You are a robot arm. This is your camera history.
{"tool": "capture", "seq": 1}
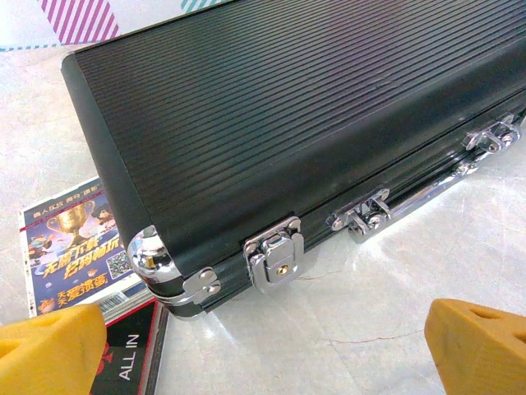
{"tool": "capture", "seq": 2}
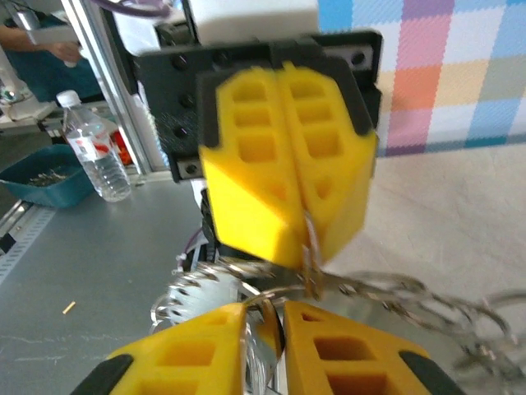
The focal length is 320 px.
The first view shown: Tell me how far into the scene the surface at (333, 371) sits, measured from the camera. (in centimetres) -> around 14.4 cm
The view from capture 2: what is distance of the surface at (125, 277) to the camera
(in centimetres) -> around 51.8 cm
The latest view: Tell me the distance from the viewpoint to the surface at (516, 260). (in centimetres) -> around 44.7 cm
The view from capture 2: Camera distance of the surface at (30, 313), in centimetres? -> around 48.7 cm
